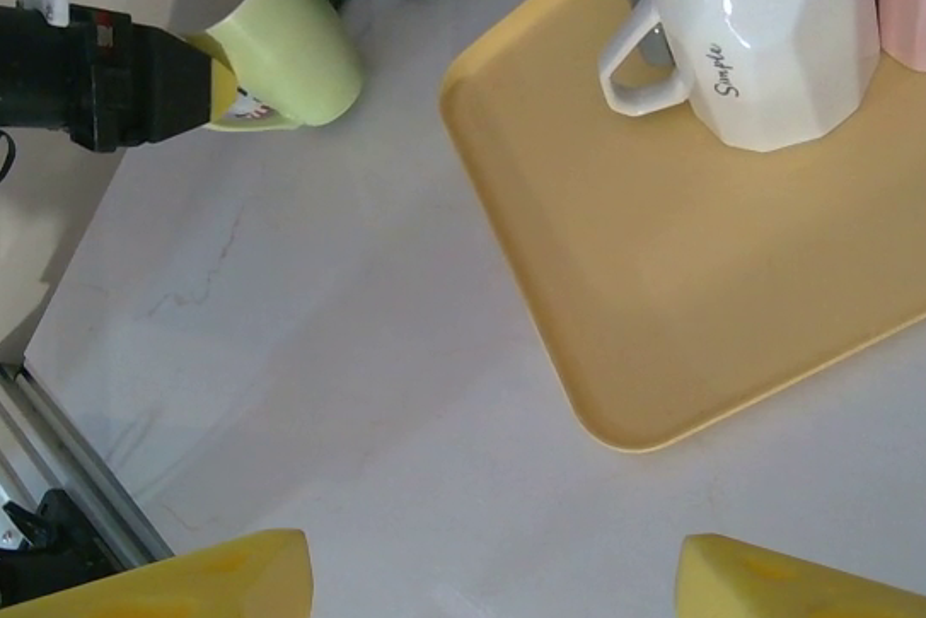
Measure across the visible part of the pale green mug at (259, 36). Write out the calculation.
True size: about 7.7 cm
Edge pixels: (214, 59), (329, 3)
Size in pixels = sqrt((329 - 214)^2 + (59 - 3)^2) = 128 px
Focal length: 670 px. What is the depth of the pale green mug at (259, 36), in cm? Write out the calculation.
Distance from the camera = focal length * true size / size in pixels = 670 * 7.7 / 128 = 40.3 cm
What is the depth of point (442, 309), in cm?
39.4
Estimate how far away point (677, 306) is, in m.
0.321
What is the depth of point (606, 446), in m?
0.326
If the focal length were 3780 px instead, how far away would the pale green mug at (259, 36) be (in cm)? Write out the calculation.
Distance from the camera = focal length * true size / size in pixels = 3780 * 7.7 / 128 = 227.4 cm
